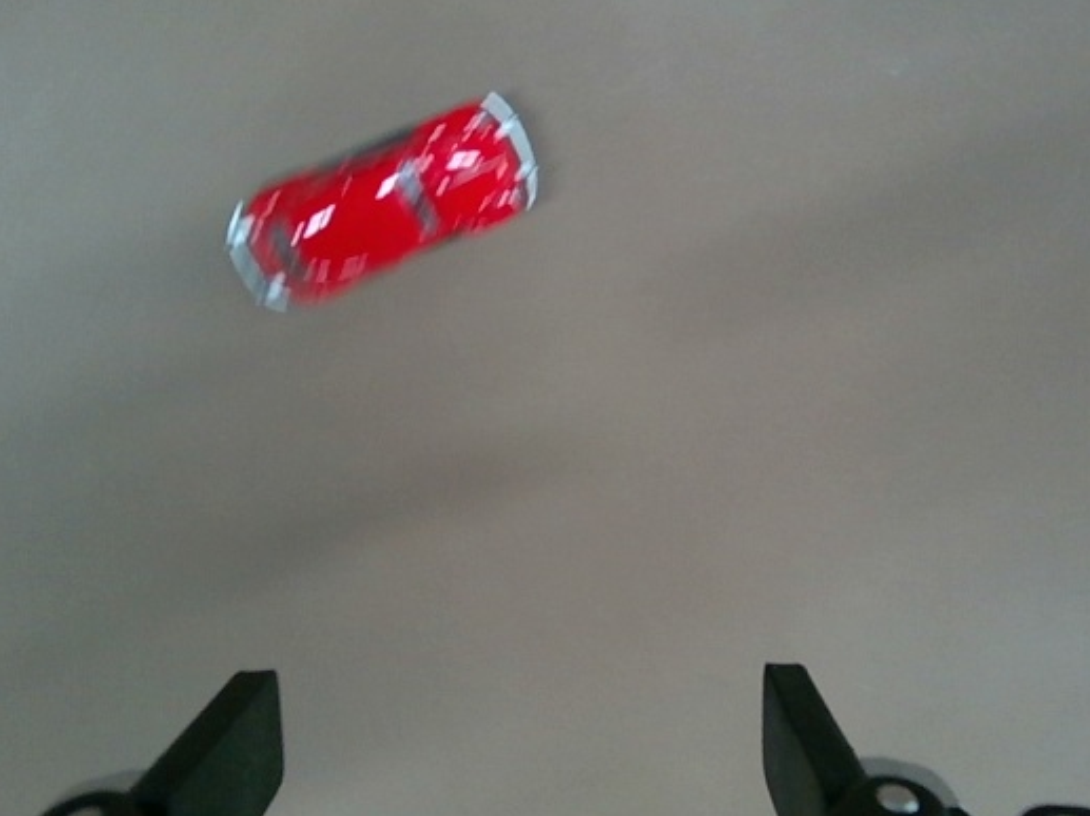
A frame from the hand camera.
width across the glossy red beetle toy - 0.044 metres
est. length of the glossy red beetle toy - 0.125 metres
